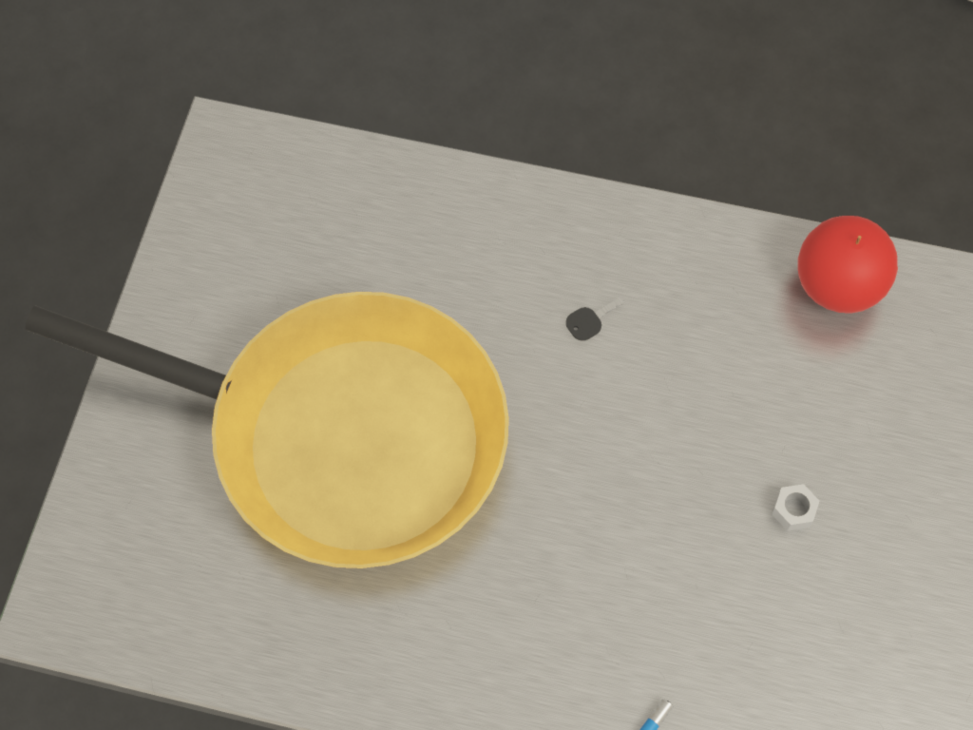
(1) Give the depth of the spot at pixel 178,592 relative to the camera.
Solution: 4 ft.
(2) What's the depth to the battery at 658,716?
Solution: 4 ft.
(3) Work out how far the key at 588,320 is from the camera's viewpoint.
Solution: 4 ft.
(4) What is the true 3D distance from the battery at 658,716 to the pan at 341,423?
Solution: 1 ft.
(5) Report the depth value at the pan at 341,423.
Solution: 4 ft.
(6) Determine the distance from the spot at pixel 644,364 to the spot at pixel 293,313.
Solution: 1 ft.
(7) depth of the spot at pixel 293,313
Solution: 4 ft.
